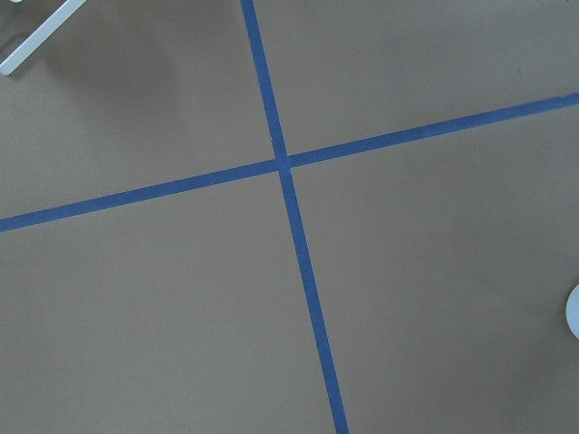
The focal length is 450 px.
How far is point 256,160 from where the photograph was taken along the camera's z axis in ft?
1.196

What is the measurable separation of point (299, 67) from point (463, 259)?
205 millimetres

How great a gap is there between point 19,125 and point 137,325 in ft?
0.620

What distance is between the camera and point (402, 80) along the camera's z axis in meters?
0.366

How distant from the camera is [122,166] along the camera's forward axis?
36.6 centimetres

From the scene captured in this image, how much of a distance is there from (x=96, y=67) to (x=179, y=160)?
0.103m

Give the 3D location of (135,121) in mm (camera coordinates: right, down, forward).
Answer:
(-125, -78, 367)

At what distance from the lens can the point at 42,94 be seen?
1.209ft

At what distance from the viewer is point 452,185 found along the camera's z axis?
1.187 ft

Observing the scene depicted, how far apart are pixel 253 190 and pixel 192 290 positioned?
3.72 inches

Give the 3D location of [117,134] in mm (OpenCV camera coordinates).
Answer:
(-140, -67, 367)

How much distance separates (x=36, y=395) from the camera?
359 millimetres

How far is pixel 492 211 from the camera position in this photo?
14.19 inches

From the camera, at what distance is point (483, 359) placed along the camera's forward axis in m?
0.356

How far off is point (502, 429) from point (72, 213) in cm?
38.6

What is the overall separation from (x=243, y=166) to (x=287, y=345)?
0.488 feet

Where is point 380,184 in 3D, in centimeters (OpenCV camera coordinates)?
(7.4, -2.6, 36.3)

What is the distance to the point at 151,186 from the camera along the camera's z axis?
1.196 feet
